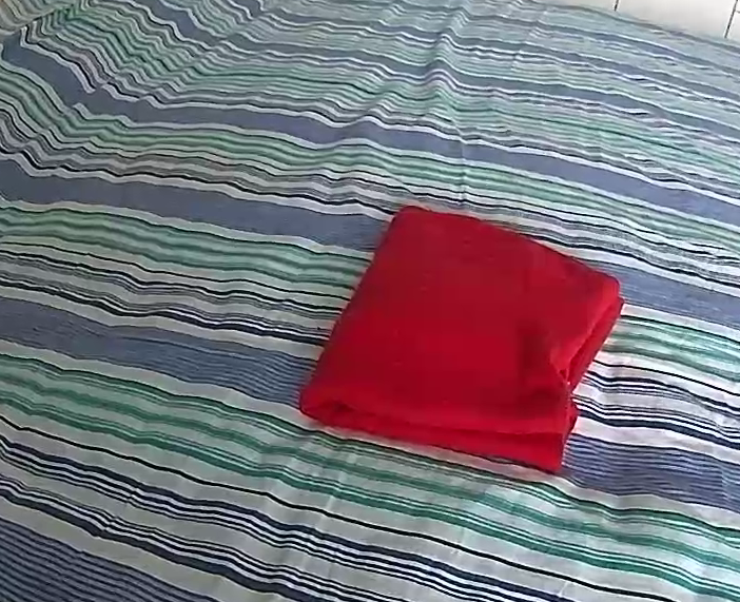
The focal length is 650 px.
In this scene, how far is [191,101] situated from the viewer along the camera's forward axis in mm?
907

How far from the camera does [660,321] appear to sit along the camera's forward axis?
0.526 metres

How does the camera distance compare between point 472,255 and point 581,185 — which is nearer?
point 472,255

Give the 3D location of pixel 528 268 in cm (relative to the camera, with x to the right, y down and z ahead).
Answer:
(13.0, -2.9, 53.2)

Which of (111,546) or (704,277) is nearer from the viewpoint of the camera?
(111,546)

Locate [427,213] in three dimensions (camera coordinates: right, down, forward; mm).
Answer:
(52, -84, 618)

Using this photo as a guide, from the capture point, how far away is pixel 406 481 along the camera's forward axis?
1.293 ft

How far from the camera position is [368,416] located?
42.8 cm

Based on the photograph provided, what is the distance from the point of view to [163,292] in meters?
0.567

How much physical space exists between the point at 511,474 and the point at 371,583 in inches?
4.72

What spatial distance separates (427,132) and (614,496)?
21.95 inches

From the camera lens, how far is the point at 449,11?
53.35 inches

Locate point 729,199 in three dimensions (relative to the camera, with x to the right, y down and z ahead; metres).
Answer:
(0.428, -0.146, 0.710)

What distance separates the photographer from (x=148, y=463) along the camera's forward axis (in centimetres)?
41.2

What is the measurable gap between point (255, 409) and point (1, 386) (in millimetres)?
232

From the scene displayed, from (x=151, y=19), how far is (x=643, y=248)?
3.196 ft

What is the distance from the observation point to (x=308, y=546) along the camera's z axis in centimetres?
35.7

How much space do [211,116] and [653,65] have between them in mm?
814

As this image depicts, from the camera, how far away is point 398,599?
1.071 feet

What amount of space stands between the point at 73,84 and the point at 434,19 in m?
0.739

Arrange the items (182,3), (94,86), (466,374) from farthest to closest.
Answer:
(182,3) > (94,86) > (466,374)

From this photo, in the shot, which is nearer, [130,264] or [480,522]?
[480,522]

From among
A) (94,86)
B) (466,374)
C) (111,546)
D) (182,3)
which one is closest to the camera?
(111,546)
